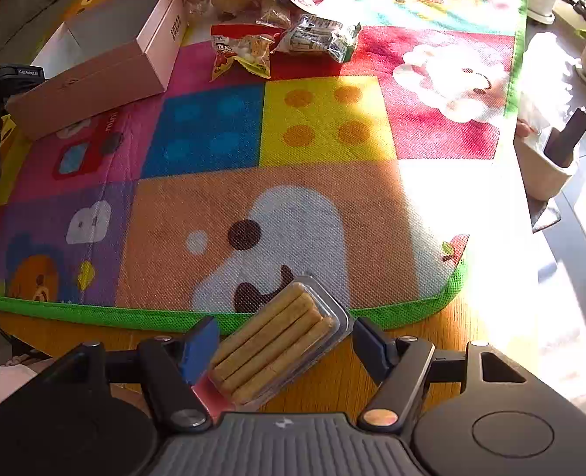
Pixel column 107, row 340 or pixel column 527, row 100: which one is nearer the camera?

pixel column 107, row 340

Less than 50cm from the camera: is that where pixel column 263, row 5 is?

yes

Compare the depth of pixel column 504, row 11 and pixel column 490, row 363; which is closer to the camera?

pixel column 490, row 363

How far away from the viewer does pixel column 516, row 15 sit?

28cm

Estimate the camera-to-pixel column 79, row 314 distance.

20cm

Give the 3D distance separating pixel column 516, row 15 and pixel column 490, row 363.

46cm

